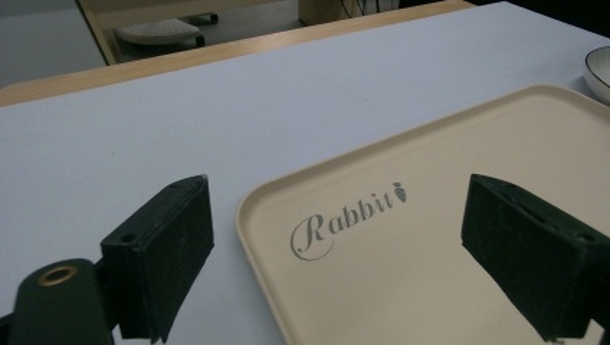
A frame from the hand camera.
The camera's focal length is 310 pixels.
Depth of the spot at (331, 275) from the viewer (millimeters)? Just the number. 196
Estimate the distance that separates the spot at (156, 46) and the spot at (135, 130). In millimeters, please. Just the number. 1669
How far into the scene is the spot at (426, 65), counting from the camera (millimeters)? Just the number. 392
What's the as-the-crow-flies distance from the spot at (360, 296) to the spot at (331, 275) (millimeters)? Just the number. 21
